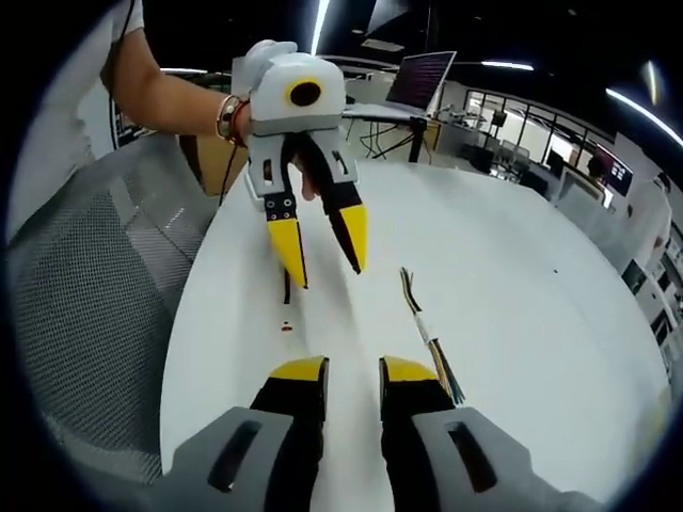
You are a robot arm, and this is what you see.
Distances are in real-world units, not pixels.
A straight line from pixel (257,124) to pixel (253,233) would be 6.9 in long.
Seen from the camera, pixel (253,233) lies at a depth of 11.4 in.
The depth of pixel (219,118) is 7.4 in.
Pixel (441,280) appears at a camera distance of 10.1 in.
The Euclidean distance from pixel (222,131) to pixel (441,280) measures 12.4 in.
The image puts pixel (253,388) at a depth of 5.6 in.
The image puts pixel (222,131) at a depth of 7.8 in.
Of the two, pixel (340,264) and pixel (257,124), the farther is pixel (340,264).
